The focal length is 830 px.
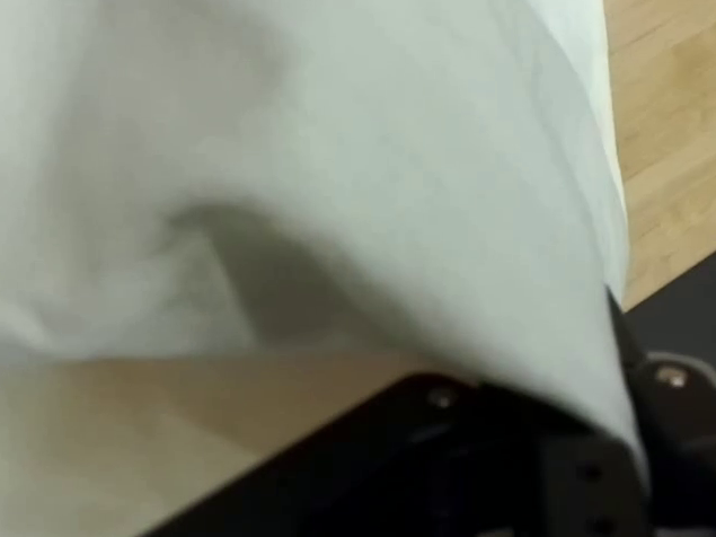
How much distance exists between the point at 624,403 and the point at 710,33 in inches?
12.29

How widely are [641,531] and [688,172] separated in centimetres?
34.4

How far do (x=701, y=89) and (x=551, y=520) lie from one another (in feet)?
1.12

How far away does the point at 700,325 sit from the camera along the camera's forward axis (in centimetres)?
179.5

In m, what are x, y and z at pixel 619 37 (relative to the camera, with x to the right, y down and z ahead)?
(0.112, -0.099, 0.344)

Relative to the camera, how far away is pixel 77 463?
24.8 centimetres

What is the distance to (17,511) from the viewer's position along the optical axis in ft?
0.81

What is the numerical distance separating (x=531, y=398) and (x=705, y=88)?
0.32 metres

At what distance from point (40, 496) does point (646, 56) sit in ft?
0.96

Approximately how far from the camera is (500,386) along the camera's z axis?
123 mm

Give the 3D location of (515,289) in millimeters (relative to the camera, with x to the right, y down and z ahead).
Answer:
(24, 3, 124)

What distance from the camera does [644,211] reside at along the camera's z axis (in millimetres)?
389

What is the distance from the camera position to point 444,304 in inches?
4.92

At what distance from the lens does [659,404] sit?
11.7 cm

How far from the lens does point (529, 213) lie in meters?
0.13

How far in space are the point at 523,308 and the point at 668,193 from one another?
0.984 ft

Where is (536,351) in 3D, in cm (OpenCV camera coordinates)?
(2.6, 1.2, 12.0)

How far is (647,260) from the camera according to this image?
40.1 cm
